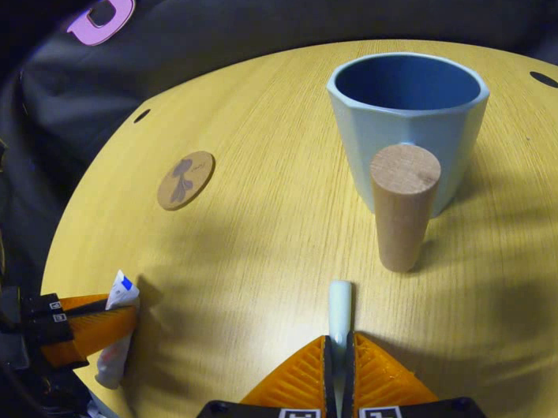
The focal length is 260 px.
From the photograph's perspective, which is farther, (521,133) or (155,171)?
(155,171)

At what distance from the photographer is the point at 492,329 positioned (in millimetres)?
94

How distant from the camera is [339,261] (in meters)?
0.161

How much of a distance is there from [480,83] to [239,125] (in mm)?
269

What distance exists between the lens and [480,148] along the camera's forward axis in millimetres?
160

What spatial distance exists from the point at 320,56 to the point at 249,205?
13.03 inches

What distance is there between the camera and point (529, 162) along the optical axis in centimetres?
13.3

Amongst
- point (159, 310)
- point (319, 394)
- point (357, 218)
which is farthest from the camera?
point (159, 310)

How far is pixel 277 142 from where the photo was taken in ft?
0.828

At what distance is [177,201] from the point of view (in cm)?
26.3

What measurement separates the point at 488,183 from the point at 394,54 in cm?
12.7

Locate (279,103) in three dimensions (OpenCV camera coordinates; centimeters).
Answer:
(-0.6, -15.1, 29.7)

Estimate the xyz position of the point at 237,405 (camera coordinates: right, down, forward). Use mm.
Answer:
(-20, 73, 60)

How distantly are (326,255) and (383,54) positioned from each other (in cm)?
15.4

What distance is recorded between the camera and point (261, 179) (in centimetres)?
23.1

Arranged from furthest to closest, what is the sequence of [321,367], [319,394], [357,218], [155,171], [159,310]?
1. [155,171]
2. [159,310]
3. [357,218]
4. [321,367]
5. [319,394]

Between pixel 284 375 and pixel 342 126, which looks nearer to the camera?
pixel 284 375

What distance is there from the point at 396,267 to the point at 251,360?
12.3cm

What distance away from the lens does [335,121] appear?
239mm

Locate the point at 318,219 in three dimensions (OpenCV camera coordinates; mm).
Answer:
(29, 9, 184)

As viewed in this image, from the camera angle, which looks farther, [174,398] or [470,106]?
[174,398]

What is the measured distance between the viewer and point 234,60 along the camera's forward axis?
0.485m

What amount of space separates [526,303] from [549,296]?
22 mm
